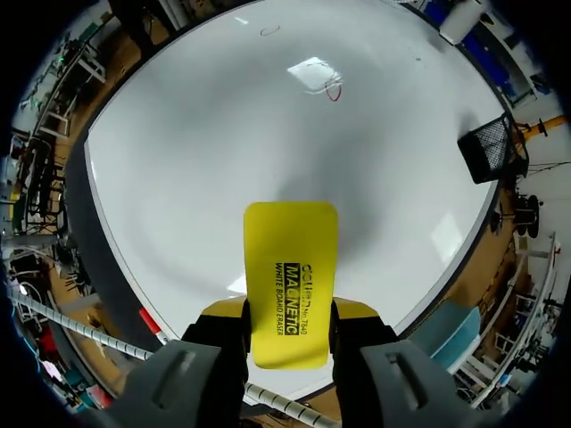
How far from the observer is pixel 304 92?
175 millimetres

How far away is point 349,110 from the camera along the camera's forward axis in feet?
0.572

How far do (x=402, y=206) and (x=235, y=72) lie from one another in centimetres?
25.2

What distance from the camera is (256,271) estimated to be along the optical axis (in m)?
0.088

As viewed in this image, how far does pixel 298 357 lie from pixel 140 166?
0.255 meters

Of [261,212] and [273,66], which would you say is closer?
[261,212]

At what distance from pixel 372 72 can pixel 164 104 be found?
28.1 cm

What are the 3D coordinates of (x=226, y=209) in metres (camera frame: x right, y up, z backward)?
(-0.061, 0.008, -0.172)

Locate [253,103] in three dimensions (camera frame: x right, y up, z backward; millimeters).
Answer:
(-40, 124, -175)

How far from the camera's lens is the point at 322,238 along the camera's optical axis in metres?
0.088

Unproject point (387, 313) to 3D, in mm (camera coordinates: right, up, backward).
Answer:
(108, -105, -169)

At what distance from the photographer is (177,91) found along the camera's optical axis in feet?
0.578

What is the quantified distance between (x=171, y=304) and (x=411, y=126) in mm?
354

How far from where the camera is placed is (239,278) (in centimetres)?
17.0

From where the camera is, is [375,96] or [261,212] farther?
[375,96]

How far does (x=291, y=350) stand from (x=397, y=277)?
0.141m

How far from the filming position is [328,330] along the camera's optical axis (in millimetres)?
86

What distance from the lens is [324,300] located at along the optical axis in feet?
0.284

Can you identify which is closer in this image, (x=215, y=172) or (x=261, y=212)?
(x=261, y=212)

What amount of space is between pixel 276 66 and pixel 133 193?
237mm

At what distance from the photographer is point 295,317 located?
86 mm
